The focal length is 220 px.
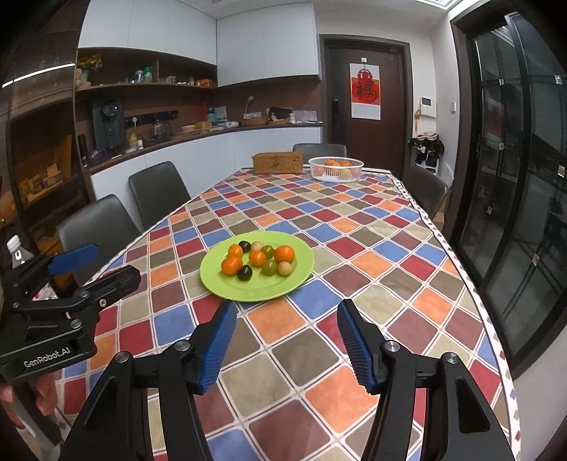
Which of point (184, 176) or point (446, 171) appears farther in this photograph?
point (446, 171)

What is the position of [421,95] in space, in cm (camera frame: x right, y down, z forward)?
(140.5, -155.0, 155.6)

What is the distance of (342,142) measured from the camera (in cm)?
222.9

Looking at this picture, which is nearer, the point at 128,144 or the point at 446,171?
the point at 128,144

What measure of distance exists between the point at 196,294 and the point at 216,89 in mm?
2326

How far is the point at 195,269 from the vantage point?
1.397 feet

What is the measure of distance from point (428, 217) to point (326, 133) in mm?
1819

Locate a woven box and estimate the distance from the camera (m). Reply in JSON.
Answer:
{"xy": [277, 161], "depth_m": 1.045}

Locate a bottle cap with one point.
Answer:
(13,241)

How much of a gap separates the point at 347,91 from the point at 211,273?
243.4 centimetres

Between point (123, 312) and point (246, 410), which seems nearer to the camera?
point (246, 410)

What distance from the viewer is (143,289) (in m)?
0.373

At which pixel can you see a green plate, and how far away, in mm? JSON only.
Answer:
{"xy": [301, 280], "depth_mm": 357}

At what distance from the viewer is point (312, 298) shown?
0.349 m

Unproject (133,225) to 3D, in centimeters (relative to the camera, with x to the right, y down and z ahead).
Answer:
(-71.3, -9.0, 83.3)

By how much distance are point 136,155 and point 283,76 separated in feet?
4.798

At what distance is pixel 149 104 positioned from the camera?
1278 millimetres

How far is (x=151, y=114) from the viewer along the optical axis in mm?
1333

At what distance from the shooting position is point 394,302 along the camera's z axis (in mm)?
325

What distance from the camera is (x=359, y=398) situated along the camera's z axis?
0.198 meters
